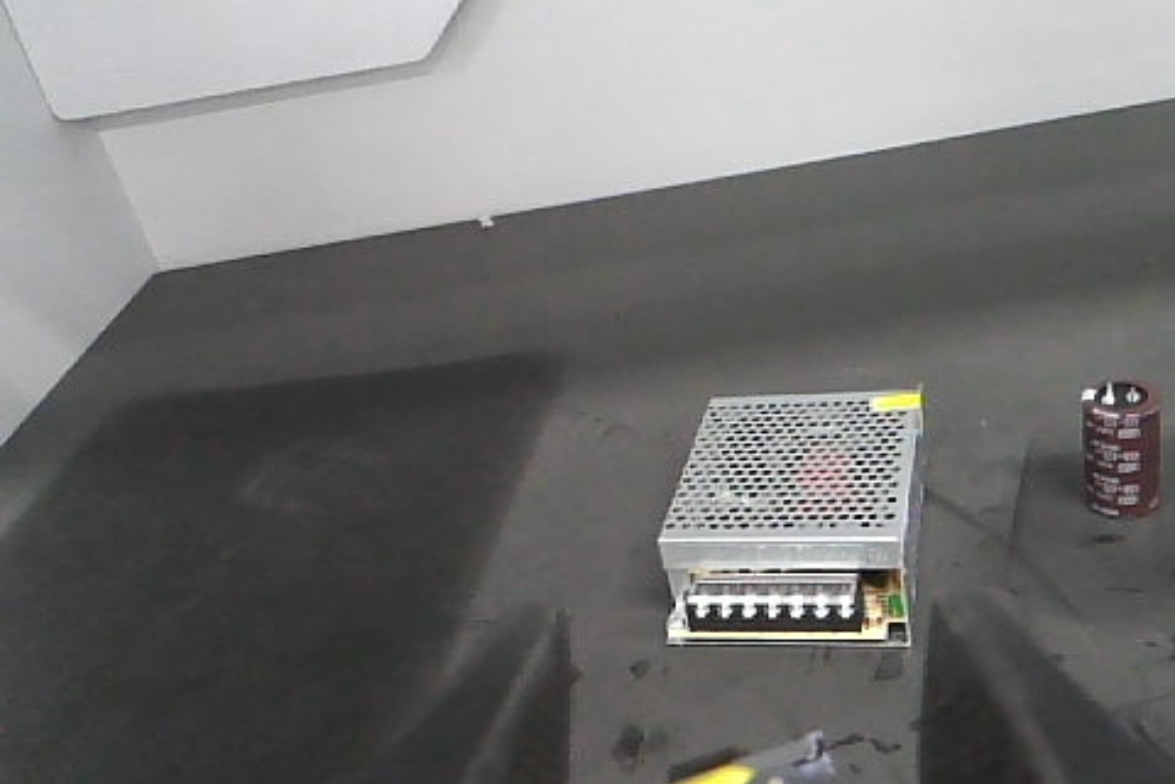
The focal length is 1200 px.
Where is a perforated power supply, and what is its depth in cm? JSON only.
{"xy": [791, 523], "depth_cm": 46.9}
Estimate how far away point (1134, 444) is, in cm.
48.2
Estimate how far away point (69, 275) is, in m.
0.822
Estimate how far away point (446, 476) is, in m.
0.614
